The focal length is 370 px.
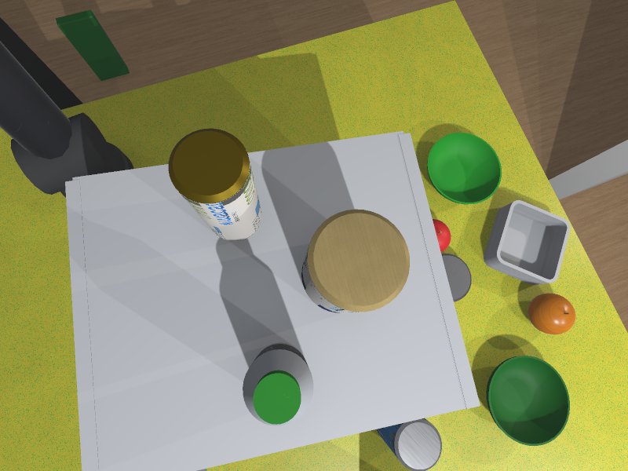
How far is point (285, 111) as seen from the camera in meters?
0.72

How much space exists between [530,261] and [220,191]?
2.137 feet

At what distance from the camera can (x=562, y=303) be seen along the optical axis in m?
0.62

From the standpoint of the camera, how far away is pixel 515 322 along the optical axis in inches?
26.26

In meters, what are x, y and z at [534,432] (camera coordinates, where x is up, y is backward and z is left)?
(-0.324, -0.608, -0.363)

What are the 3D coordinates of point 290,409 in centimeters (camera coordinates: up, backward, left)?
(-10.8, -23.1, 1.4)

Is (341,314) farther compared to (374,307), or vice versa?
(341,314)

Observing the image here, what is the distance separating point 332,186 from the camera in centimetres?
38.7

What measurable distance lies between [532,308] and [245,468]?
1.788ft

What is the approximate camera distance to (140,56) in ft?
5.67

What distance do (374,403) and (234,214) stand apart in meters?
0.22

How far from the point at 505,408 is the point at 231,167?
25.18 inches

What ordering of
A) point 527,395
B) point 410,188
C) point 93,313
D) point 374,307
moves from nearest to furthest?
point 374,307
point 93,313
point 410,188
point 527,395

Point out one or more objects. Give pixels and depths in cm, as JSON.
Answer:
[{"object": "can", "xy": [355, 263], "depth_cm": 25.9}, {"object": "bowl", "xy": [528, 400], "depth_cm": 63.6}]

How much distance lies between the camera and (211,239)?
36.6 cm

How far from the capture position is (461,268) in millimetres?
644

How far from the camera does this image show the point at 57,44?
67.27 inches

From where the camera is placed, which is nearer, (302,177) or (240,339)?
(240,339)
